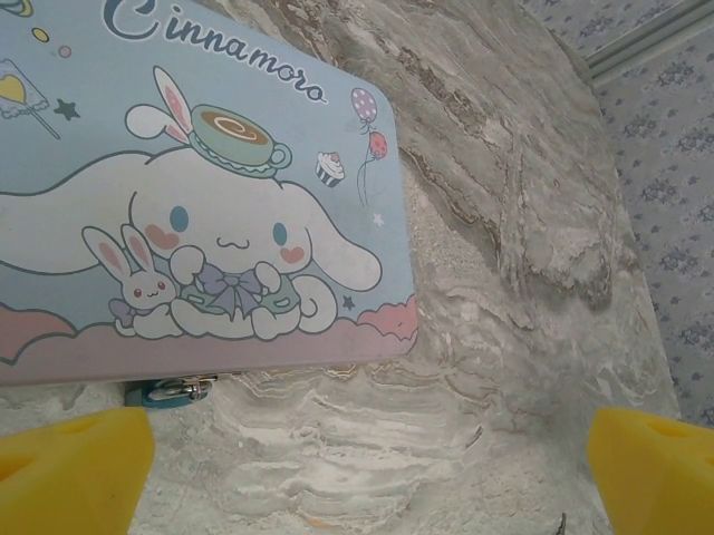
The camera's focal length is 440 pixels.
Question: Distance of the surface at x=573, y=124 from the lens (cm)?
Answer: 60

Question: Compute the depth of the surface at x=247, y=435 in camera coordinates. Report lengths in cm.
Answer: 21

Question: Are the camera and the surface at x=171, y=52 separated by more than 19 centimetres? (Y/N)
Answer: N

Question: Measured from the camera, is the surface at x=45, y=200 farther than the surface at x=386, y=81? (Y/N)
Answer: N

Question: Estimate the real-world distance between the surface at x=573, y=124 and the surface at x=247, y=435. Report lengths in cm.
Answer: 60

